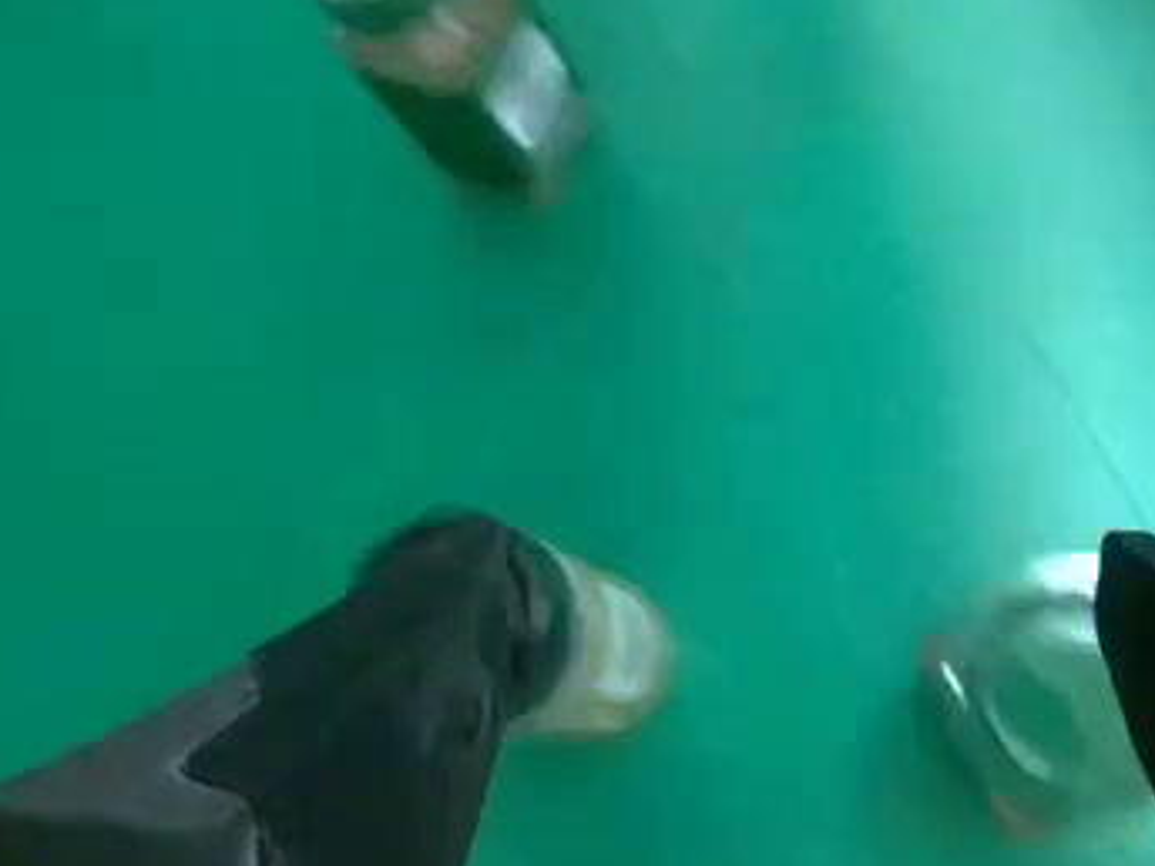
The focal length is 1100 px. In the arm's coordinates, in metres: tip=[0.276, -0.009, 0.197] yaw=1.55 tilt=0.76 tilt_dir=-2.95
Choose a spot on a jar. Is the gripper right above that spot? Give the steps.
Jar: pixel (444, 41)
Going straight down, the gripper lands at: (892, 729)
Gap right in the image ≈ -0.102 m
Gap up in the image ≈ 0.165 m
Image right, in the arm's axes = (cos(yaw), sin(yaw)) = (cos(1.55), sin(1.55)) = (0.021, 1.000)
Image up, in the arm's axes = (-sin(yaw), cos(yaw)) = (-1.000, 0.021)
Move = gap right × image right + gap up × image up = -0.102 × (0.021, 1.000) + 0.165 × (-1.000, 0.021) = (-0.167, -0.099) m
Goal = tip + move = (0.276, -0.009) + (-0.167, -0.099) = (0.109, -0.108) m
Distance to move = √((-0.167)² + (-0.099)²) = 0.194 m
Lined up (within 0.02 m)? 0.194 ≥ 0.02, so no
